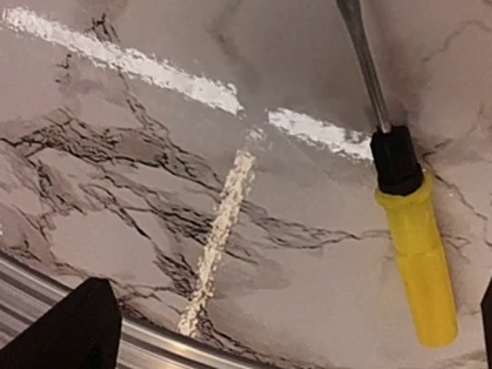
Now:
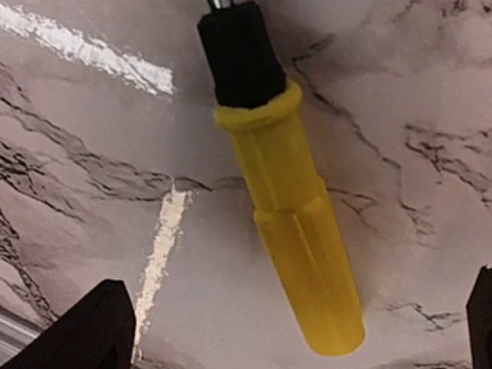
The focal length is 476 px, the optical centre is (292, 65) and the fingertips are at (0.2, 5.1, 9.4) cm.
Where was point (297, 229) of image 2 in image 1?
[423, 265]
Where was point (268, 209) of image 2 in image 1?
[406, 254]
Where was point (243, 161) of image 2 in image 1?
[392, 226]
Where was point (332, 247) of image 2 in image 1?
[444, 275]
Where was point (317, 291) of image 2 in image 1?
[431, 304]
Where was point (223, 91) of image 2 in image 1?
[386, 184]
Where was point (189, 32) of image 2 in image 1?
[353, 138]
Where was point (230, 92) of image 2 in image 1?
[391, 186]
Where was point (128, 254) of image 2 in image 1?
[290, 284]
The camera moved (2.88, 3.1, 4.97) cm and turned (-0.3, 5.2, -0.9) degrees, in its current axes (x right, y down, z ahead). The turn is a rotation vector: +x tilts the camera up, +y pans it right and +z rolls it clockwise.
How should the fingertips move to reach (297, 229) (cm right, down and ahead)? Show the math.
Same point in image 1: (423, 265)
Lens distortion: too large to triangulate
Estimated depth ~ 10.0 cm
Right of the camera ~ 0.1 cm
Down from the camera ~ 3.6 cm
Offset = (right, down, depth) - fingertips = (0.1, 3.6, 10.0) - (0.2, 5.1, 9.4) = (-0.1, -1.5, 0.6) cm
Would the fingertips close on that exact spot? maybe
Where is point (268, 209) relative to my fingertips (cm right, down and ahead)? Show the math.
Same point in image 1: (406, 254)
Lens distortion: too large to triangulate
Estimated depth ~ 10.0 cm
Right of the camera = (x - centre x) * depth / focal length = (268 - 292) * 10.0 / 476 = -0.5 cm
Down from the camera = (y - centre y) * depth / focal length = (209 - 65) * 10.0 / 476 = 3.0 cm
Offset = (right, down, depth) - fingertips = (-0.5, 3.0, 10.0) - (0.2, 5.1, 9.4) = (-0.7, -2.1, 0.6) cm
Would the fingertips close on that exact spot? maybe
